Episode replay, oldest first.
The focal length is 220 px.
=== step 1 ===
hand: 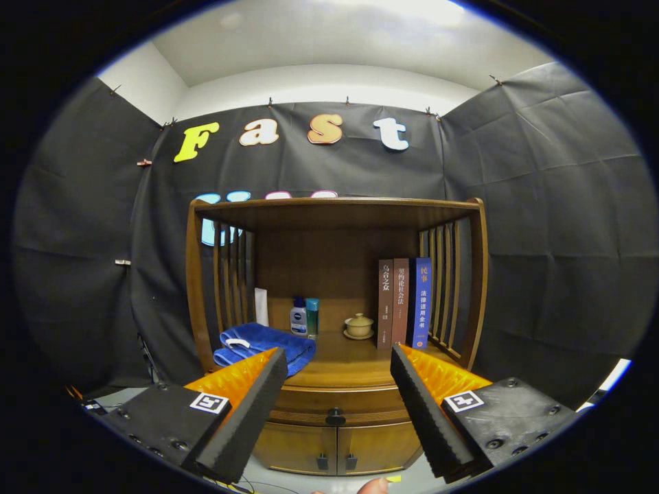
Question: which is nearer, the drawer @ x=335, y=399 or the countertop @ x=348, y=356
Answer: the drawer

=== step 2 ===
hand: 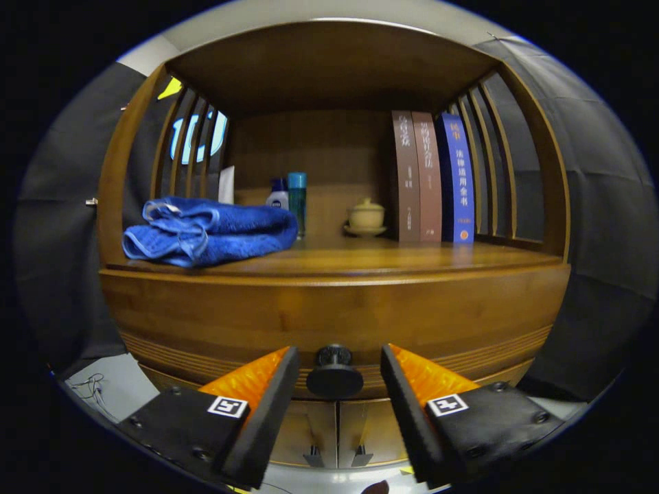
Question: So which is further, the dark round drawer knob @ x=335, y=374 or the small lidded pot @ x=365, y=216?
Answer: the small lidded pot

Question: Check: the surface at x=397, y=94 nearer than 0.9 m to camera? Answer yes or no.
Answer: yes

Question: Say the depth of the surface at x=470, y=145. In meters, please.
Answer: 0.324 m

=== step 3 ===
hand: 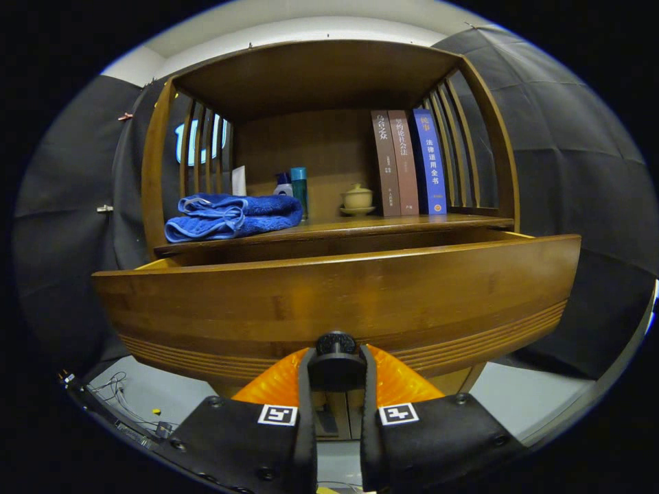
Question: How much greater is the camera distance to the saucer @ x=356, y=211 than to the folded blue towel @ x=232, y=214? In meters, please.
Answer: 0.226 m

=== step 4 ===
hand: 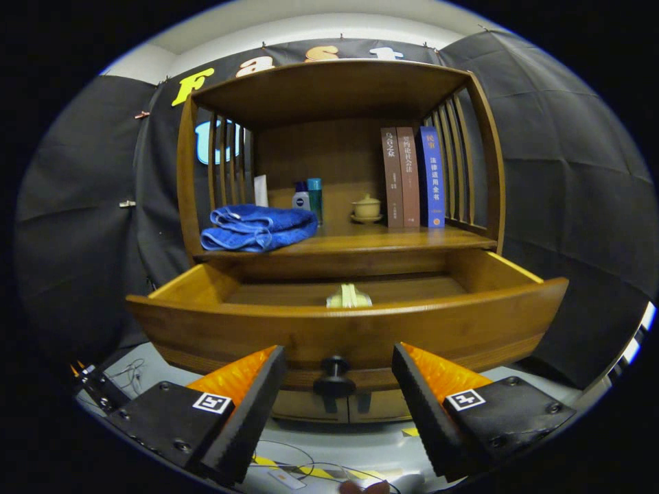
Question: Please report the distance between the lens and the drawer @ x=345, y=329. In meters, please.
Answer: 0.171 m

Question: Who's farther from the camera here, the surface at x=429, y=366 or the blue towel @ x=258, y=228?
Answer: the blue towel @ x=258, y=228

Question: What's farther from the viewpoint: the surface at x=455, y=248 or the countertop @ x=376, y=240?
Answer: the countertop @ x=376, y=240

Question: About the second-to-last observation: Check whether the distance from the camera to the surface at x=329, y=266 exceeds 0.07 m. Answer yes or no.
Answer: yes

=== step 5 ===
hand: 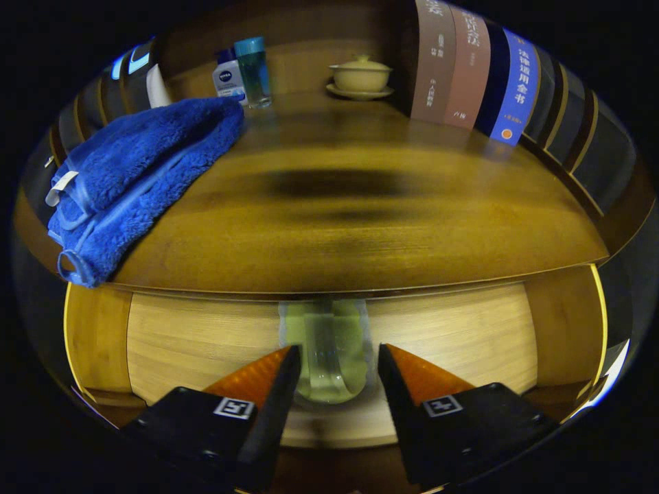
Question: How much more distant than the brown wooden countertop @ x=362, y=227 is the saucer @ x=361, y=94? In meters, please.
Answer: 0.105 m

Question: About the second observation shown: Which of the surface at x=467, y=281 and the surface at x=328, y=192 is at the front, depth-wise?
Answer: the surface at x=467, y=281

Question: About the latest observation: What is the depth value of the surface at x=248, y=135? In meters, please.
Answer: 0.168 m

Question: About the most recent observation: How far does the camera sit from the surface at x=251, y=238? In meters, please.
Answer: 0.101 m

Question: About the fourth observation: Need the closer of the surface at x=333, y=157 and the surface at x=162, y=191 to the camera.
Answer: the surface at x=333, y=157

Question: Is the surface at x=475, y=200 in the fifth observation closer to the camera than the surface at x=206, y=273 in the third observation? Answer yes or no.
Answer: yes

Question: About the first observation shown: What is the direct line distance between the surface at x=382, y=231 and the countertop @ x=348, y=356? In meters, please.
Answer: 0.438 m

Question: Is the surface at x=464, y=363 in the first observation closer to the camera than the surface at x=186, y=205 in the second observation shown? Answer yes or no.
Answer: no

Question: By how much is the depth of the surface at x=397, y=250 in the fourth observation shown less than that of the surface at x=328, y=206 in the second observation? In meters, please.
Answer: 0.170 m

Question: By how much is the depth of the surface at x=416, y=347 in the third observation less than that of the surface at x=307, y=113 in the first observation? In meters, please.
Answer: 1.010 m

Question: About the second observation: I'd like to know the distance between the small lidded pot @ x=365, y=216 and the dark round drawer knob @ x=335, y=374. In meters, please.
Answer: 0.333 m

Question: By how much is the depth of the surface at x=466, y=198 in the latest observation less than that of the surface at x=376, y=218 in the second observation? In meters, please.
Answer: 0.296 m

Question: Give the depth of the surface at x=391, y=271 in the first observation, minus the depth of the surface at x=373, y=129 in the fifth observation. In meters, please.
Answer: 0.367 m

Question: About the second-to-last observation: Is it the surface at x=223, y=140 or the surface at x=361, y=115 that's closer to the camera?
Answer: the surface at x=223, y=140

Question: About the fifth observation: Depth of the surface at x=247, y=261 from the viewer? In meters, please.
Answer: 0.094 m

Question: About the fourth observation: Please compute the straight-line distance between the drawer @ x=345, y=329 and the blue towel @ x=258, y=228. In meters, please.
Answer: 0.257 m

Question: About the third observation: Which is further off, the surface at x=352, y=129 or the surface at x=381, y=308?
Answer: the surface at x=352, y=129

